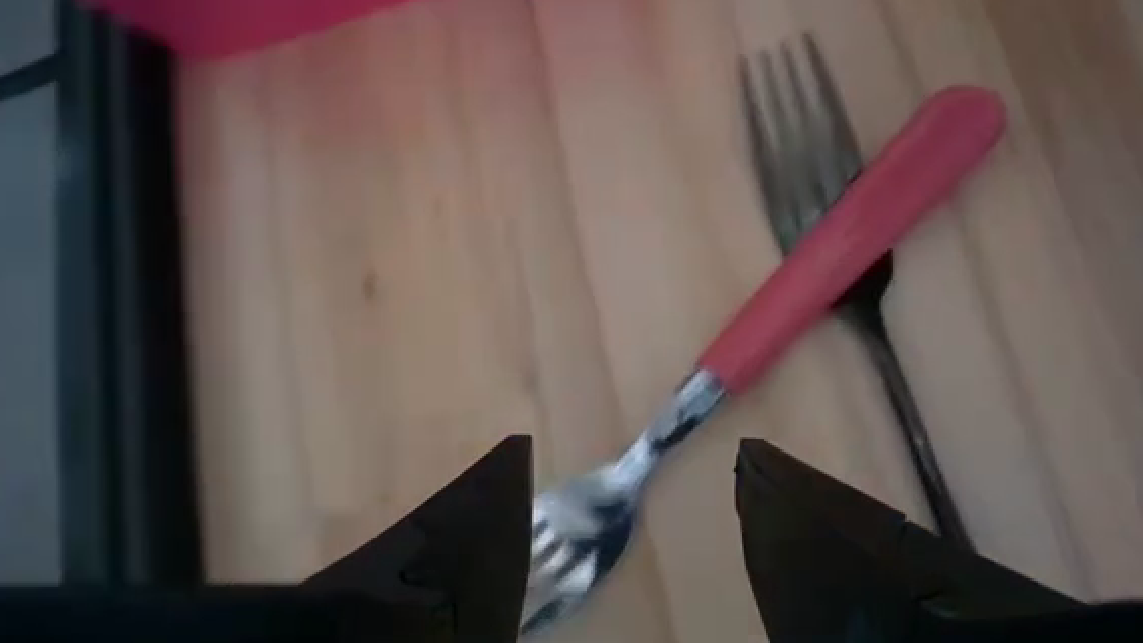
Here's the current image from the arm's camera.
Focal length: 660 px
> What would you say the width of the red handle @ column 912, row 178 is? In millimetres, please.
16 millimeters
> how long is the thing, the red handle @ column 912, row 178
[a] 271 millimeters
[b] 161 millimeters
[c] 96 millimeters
[c]
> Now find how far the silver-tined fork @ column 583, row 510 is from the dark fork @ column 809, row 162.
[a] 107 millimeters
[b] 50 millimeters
[a]
